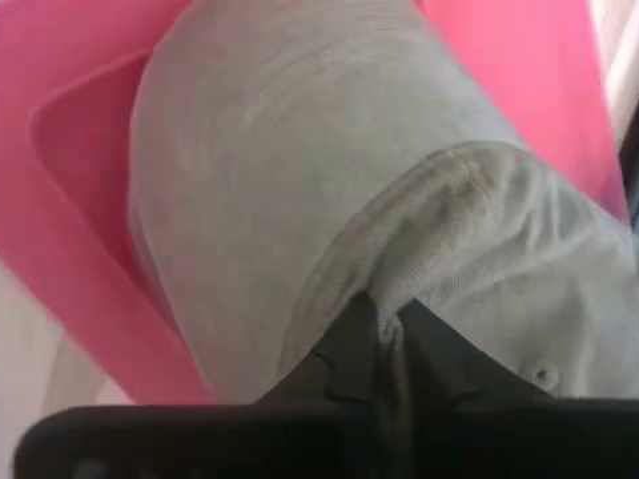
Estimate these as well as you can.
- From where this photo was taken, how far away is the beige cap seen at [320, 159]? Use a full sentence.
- The beige cap seen at [320, 159] is at a depth of 106 mm.
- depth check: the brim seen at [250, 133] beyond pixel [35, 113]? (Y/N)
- N
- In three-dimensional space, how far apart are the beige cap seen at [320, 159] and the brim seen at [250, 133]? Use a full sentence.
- In the real scene, the beige cap seen at [320, 159] and the brim seen at [250, 133] are separated by 21 mm, point to point.
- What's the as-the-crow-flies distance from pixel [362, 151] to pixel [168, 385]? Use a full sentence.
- The segment joining pixel [362, 151] and pixel [168, 385] has a length of 128 mm.
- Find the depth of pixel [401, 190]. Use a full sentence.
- Looking through the camera, pixel [401, 190] is about 100 mm away.
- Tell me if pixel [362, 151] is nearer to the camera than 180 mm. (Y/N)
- Y
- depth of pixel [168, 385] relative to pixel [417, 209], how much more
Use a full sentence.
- How much farther pixel [168, 385] is than pixel [417, 209] from the camera: 77 mm.
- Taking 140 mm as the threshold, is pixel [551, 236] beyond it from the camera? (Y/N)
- N
